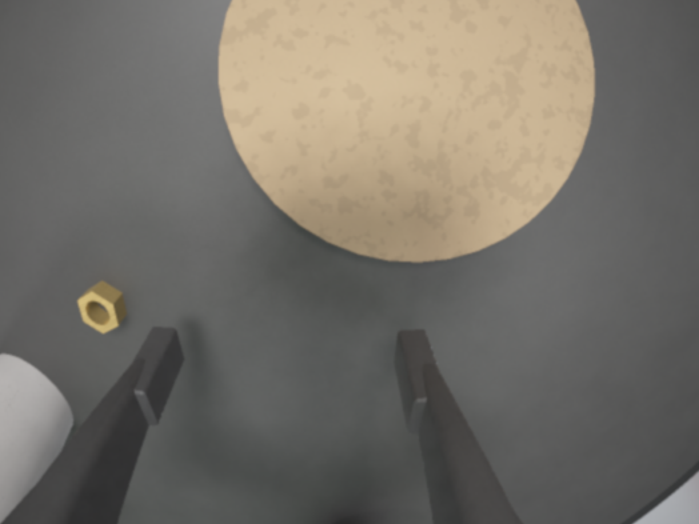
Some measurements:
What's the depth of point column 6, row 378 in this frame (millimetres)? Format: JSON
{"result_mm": 100}
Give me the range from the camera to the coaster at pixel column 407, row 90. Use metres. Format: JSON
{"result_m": 0.077}
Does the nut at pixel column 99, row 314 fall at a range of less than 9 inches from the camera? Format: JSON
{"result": true}
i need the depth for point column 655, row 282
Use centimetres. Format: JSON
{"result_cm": 10.9}
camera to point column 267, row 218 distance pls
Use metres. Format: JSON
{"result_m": 0.093}
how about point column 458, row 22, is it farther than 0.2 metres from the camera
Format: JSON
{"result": false}
